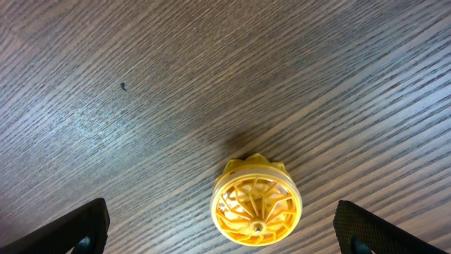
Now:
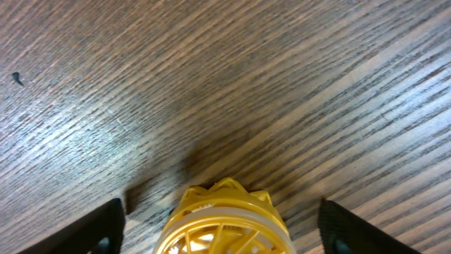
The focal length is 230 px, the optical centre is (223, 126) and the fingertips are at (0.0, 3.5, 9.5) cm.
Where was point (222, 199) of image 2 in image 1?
[254, 164]
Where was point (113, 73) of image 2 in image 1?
[185, 84]
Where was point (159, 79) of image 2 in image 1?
[215, 88]
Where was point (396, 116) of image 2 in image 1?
[369, 114]
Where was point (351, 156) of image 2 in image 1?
[339, 140]
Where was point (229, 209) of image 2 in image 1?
[259, 170]
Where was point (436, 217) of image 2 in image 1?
[396, 182]
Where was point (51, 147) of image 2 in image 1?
[139, 131]
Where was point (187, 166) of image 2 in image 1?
[229, 145]
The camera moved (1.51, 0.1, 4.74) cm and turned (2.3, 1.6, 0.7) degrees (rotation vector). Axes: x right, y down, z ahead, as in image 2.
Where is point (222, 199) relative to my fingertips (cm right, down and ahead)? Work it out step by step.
Same point in image 1: (254, 164)
Lens distortion: small
Without the rotation = (254, 164) rotated by (-2.3, -1.6, -0.7) degrees = (248, 173)
Parallax in x = 248 - 222 = 26 px
Pixels from centre = 248 - 223 = 25 px
Depth = (focal length * move right - pixels from centre * move ahead) / parallax = (230 * 1.51 - 25 * 4.74) / 26 = (347.3 - 118.5) / 26 = 228.8 / 26 = 8.8 cm
Right of the camera = (x - centre x) * depth / focal length = (222 - 223) * 8.8 / 230 = 0.0 cm
Down from the camera = (y - centre y) * depth / focal length = (199 - 126) * 8.8 / 230 = 2.8 cm
Offset = (right, down, depth) - fingertips = (0.0, 2.8, 8.8) - (0.0, 3.5, 9.5) = (0.0, -0.7, -0.7) cm
Would closing now pinch that exact spot? yes
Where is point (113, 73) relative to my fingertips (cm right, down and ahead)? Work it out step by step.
Same point in image 1: (185, 84)
Lens distortion: small
Without the rotation = (185, 84) rotated by (-2.3, -1.6, -0.7) degrees = (178, 94)
Parallax in x = 178 - 113 = 65 px
Pixels from centre = 178 - 223 = -45 px
Depth = (focal length * move right - pixels from centre * move ahead) / parallax = (230 * 1.51 - (-45) * 4.74) / 65 = (347.3 - (-213.3)) / 65 = 560.6 / 65 = 8.6 cm
Right of the camera = (x - centre x) * depth / focal length = (113 - 223) * 8.6 / 230 = -4.1 cm
Down from the camera = (y - centre y) * depth / focal length = (73 - 126) * 8.6 / 230 = -2.0 cm
Offset = (right, down, depth) - fingertips = (-4.1, -2.0, 8.6) - (0.0, 3.5, 9.5) = (-4.1, -5.5, -0.9) cm
Would closing now pinch that exact spot? no
